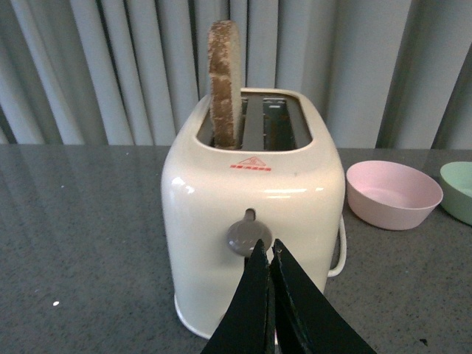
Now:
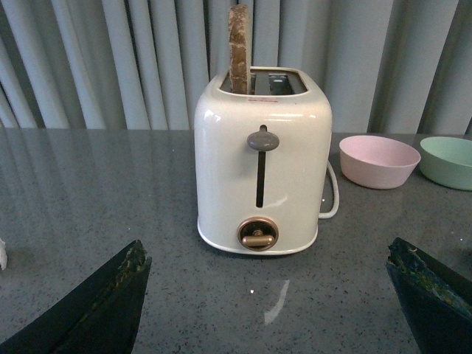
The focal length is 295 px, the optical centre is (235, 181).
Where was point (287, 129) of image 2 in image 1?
[284, 211]
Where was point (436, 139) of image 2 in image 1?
[458, 165]
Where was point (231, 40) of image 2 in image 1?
[212, 70]
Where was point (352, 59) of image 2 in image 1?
[360, 67]
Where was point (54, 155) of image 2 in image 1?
[21, 182]
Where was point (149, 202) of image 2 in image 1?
[122, 251]
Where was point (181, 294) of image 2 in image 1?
out of view
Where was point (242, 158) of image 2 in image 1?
[223, 248]
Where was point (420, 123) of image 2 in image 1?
[436, 136]
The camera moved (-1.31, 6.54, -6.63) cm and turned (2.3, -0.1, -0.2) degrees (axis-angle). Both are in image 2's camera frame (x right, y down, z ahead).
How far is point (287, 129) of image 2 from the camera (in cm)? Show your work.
Same point in image 1: (284, 211)
Lens distortion: small
Corrected for the turn = (284, 211) rotated by (-2.3, 0.1, 0.2) degrees = (285, 223)
Disparity in y = 223 − 129 = 94 px
Pixels from centre = 223 − 181 = 42 px
Depth = (focal length × move down − pixels from centre × move ahead) / disparity = (295 × 6.54 − 42 × (-6.63)) / 94 = (1929.3 − (-278.46)) / 94 = 2207.76 / 94 = 23.5 cm
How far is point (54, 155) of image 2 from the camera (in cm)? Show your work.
Same point in image 1: (21, 182)
Lens distortion: small
Corrected for the turn = (21, 182) rotated by (-2.3, 0.1, 0.2) degrees = (22, 193)
Disparity in y = 193 − 155 = 38 px
Pixels from centre = 193 − 181 = 12 px
Depth = (focal length × move down − pixels from centre × move ahead) / disparity = (295 × 6.54 − 12 × (-6.63)) / 38 = (1929.3 − (-79.56)) / 38 = 2008.86 / 38 = 52.9 cm
